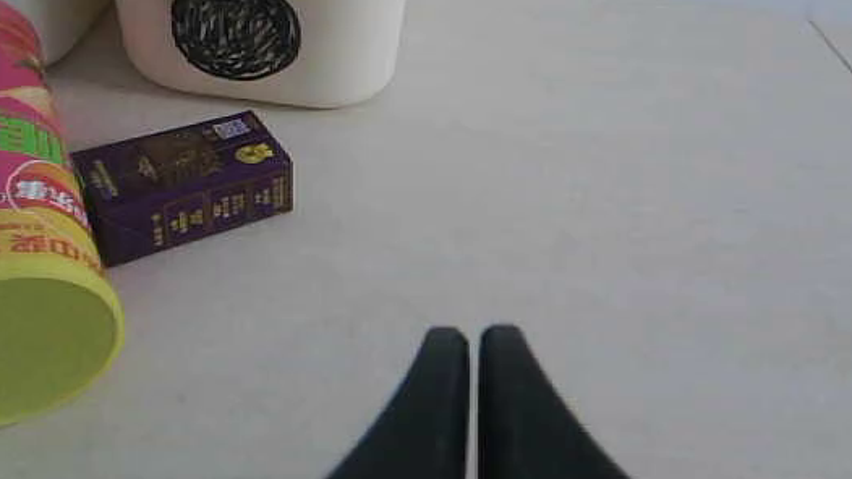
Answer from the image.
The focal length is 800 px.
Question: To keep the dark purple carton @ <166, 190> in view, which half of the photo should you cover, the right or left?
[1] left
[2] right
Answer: 2

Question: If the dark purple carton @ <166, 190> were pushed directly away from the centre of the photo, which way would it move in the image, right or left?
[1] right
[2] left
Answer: 2

